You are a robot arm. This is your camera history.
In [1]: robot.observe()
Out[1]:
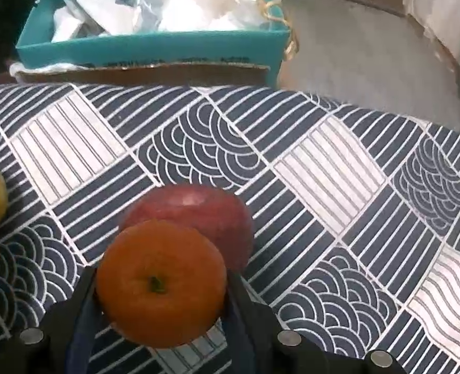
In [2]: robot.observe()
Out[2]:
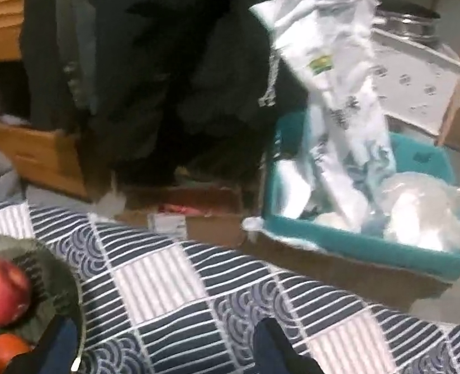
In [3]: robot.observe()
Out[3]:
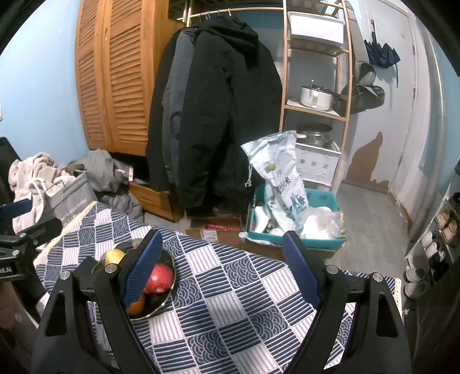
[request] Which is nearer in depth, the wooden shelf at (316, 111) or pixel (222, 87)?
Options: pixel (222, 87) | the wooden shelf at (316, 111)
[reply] pixel (222, 87)
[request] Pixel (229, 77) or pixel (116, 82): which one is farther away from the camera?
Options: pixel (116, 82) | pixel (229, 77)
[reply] pixel (116, 82)
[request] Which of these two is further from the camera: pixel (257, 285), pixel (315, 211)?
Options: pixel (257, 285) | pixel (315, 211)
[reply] pixel (315, 211)
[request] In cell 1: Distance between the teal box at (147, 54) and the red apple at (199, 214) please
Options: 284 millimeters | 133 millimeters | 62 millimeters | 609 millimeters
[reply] 284 millimeters
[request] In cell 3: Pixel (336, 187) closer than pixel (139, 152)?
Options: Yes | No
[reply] No
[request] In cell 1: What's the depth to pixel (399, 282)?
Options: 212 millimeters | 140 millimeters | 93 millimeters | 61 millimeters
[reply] 212 millimeters
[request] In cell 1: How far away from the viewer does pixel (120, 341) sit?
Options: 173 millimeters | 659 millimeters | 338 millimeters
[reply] 173 millimeters
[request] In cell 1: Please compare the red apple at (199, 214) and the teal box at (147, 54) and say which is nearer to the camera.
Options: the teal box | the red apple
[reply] the red apple
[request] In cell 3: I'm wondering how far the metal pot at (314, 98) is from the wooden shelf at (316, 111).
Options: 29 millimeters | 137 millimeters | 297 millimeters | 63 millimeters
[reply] 63 millimeters
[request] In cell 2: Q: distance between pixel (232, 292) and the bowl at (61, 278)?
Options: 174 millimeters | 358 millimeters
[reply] 174 millimeters
